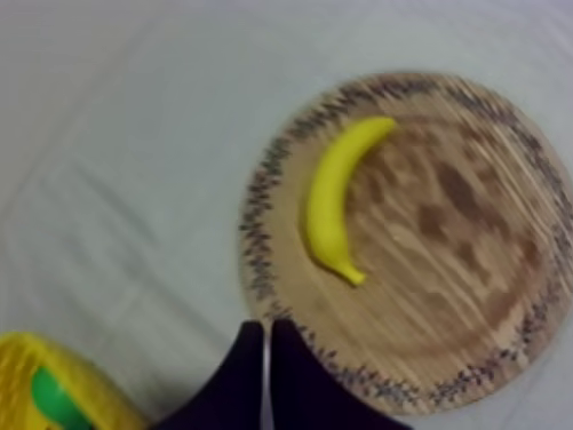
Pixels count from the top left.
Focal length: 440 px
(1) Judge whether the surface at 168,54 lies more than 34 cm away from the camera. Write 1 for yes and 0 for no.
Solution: 1
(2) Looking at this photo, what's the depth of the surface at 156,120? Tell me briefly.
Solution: Around 48.6 cm.
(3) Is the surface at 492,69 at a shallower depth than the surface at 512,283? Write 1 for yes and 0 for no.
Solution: 0
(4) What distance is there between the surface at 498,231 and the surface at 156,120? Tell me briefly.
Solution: The distance is about 38.3 cm.
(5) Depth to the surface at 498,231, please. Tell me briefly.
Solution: Approximately 37.9 cm.
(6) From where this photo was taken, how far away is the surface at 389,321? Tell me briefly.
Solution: It's about 37.6 cm away.
